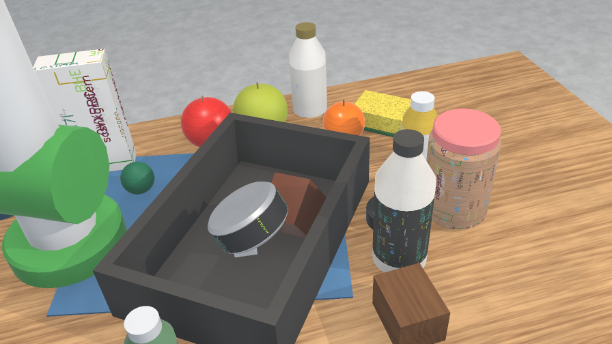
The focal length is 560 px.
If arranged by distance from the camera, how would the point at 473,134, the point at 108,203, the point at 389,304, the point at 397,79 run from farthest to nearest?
the point at 397,79 > the point at 108,203 > the point at 473,134 > the point at 389,304

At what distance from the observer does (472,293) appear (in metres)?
0.611

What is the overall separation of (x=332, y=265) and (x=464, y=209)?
168 mm

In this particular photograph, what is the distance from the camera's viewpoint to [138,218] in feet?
2.023

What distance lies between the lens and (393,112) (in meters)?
0.828

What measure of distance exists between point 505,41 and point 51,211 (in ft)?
8.203

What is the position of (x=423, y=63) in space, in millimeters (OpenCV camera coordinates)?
(532, -495, 2545)

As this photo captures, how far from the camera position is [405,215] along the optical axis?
57.2cm

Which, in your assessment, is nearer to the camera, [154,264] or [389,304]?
[389,304]

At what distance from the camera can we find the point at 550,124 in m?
0.845

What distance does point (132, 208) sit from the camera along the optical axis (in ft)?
2.437

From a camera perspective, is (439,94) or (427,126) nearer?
(427,126)

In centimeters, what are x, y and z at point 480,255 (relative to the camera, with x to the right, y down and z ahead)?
(20.3, 9.7, 65.1)

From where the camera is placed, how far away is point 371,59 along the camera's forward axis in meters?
2.600

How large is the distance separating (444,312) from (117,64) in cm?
247.6

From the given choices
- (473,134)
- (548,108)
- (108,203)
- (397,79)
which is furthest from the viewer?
(397,79)

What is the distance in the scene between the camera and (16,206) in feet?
1.909

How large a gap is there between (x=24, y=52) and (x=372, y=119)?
478mm

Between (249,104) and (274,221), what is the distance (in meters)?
0.280

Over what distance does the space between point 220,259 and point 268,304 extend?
3.53 inches

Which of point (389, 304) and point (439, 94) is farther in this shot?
point (439, 94)

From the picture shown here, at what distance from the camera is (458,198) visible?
648 millimetres

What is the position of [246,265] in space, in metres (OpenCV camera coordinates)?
(-0.069, 0.109, 0.651)
